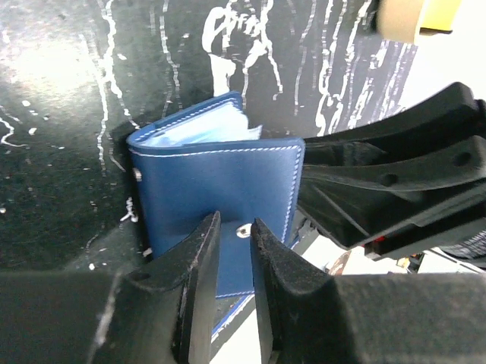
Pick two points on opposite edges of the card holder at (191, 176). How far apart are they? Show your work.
True size ≈ 11.4 cm
Opposite edges: (206, 100), (248, 293)
Apparent size = √((248 − 206)² + (293 − 100)²) = 198 px
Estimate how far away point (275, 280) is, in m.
0.07
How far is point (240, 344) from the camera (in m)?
0.41
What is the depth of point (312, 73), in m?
0.24
